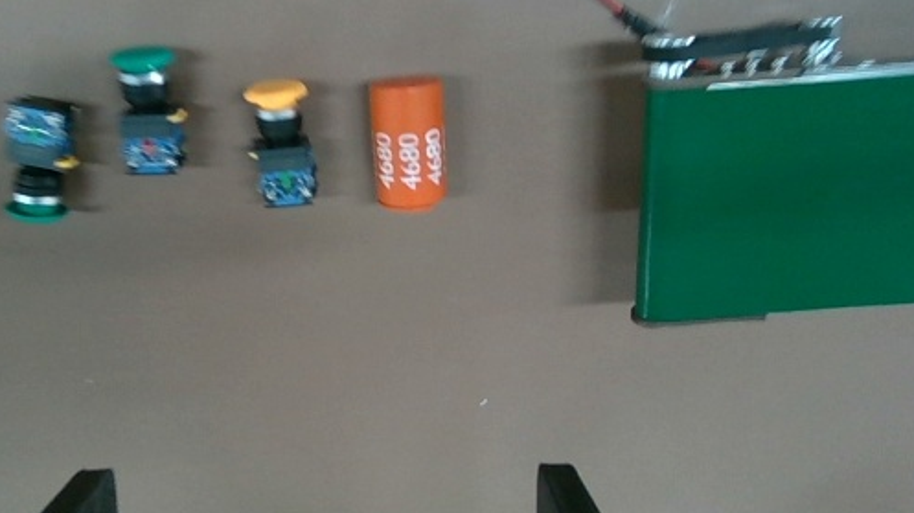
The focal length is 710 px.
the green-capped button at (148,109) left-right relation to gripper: Left
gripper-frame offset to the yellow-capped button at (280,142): 2.0 inches to the left; 3.2 inches up; 11.6 inches forward
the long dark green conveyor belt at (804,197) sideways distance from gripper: 10.4 inches to the right
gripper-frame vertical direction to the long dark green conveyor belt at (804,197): Up
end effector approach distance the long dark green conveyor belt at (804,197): 10.3 inches
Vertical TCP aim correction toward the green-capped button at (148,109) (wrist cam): Up
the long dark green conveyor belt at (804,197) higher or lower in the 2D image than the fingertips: Higher
